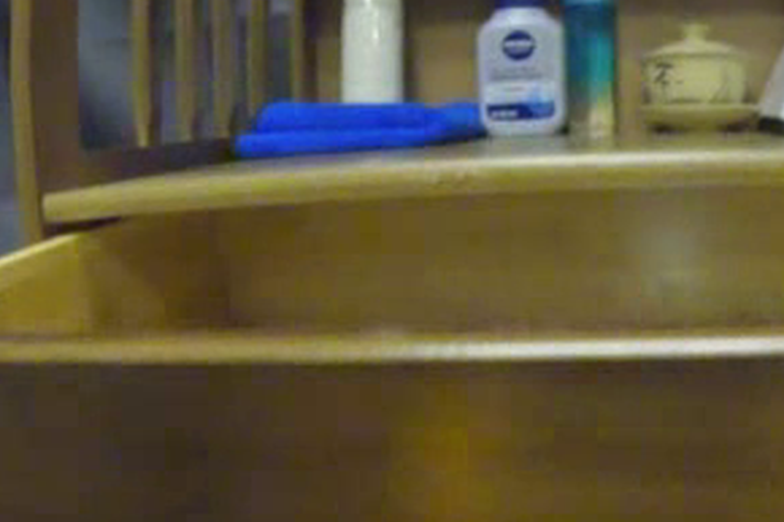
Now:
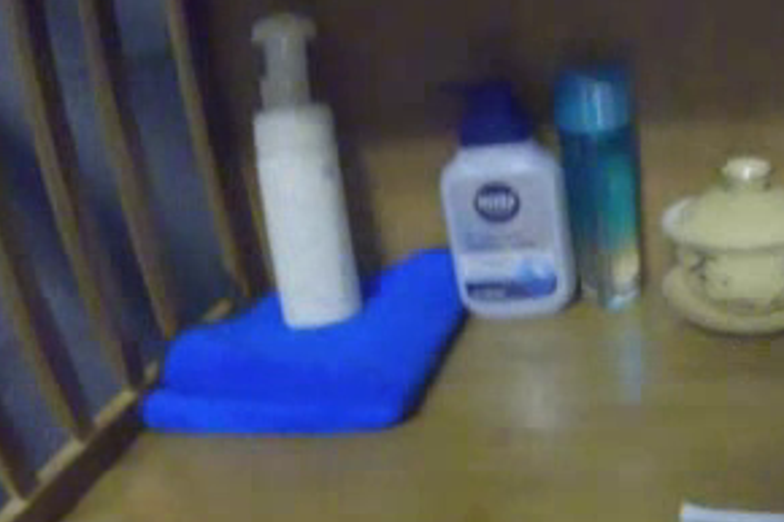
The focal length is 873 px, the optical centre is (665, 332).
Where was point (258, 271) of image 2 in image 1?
[320, 91]
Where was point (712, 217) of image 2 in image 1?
[669, 46]
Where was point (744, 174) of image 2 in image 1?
[692, 31]
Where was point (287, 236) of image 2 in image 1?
[358, 60]
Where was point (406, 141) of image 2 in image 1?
[447, 23]
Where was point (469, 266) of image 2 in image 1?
[491, 92]
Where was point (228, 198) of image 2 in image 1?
[307, 51]
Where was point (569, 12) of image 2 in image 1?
out of view
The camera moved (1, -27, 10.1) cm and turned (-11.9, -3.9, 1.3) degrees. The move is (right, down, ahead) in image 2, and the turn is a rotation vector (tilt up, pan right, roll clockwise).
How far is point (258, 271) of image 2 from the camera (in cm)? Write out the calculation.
In image 1: (320, 91)
Lens distortion: too large to triangulate
Estimated depth: about 47.8 cm
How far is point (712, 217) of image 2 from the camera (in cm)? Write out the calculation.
In image 1: (669, 46)
Lens distortion: too large to triangulate
Estimated depth: about 40.0 cm
